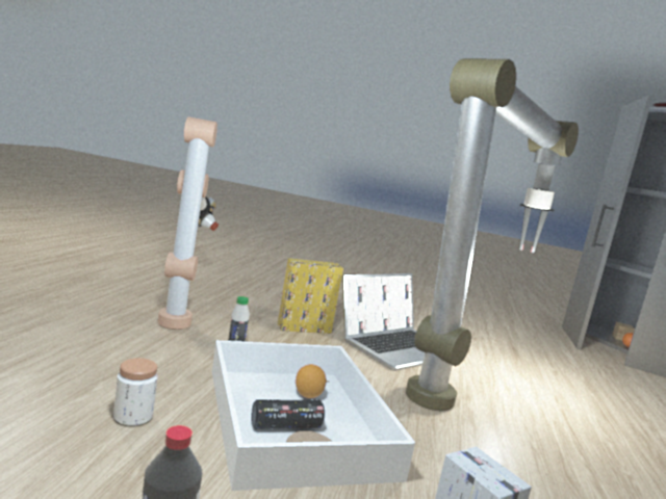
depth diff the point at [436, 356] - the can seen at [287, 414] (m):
0.21
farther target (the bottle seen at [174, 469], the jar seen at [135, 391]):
jar
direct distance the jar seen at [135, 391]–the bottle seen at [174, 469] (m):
0.33
